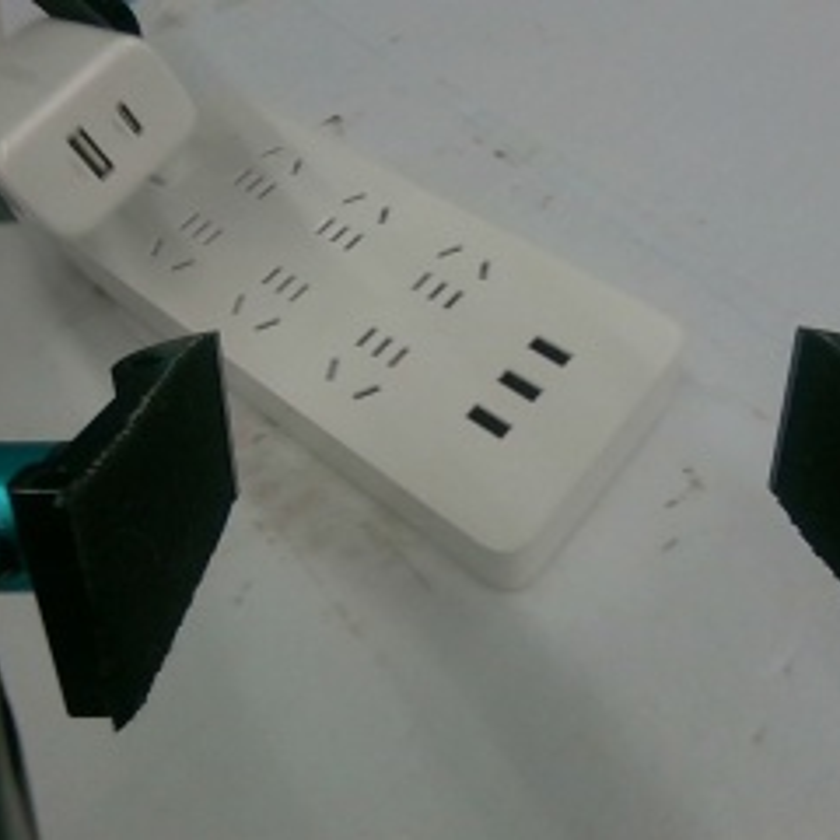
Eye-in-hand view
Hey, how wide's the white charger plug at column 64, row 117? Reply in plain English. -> 50 mm, roughly.
